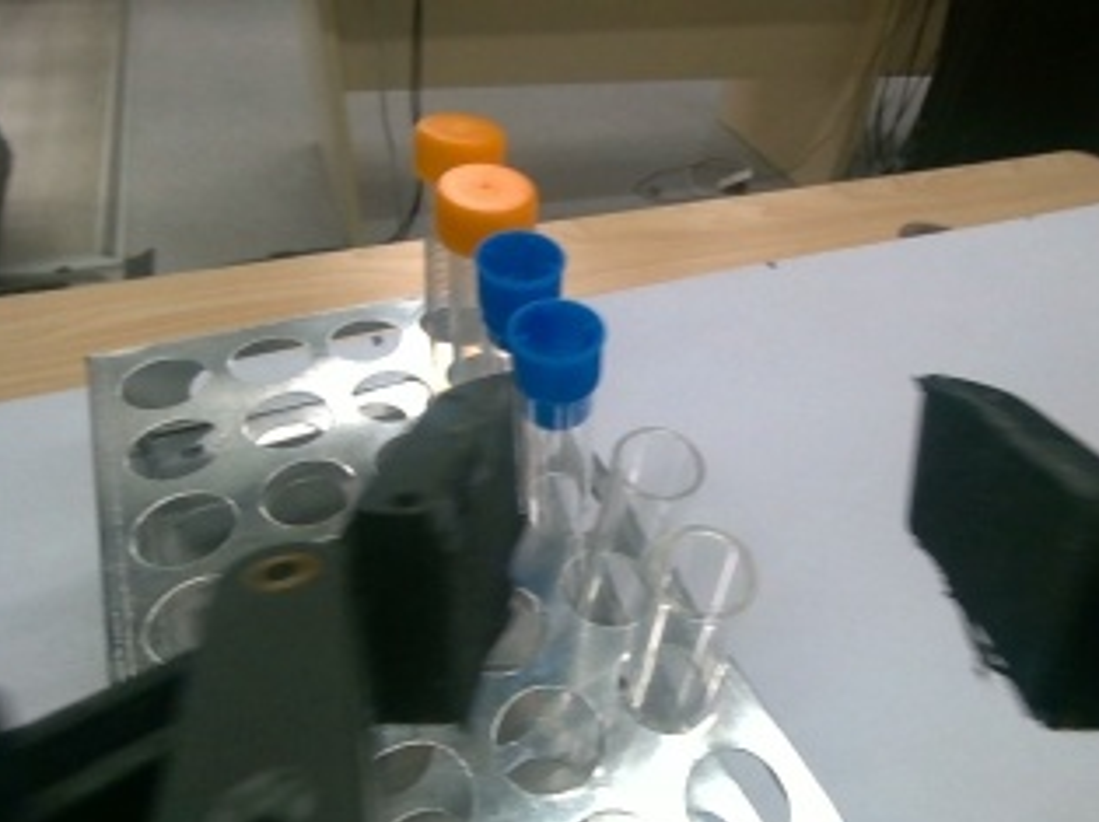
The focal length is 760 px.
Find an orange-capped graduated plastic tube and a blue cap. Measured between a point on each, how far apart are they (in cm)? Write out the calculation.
Orange-capped graduated plastic tube: at (484, 190), depth ≈ 15.7 cm
Blue cap: at (519, 257), depth ≈ 14.0 cm
Difference in the image plane ≈ 2.0 cm
Depth difference = 15.7 − 14.0 = 1.7 cm
Straight-line distance = √(difference in the image plane² + depth difference²) = √(2.0² + 1.7²) = 2.6 cm
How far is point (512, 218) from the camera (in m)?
0.15
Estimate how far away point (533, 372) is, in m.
0.12
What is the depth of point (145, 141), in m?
1.84
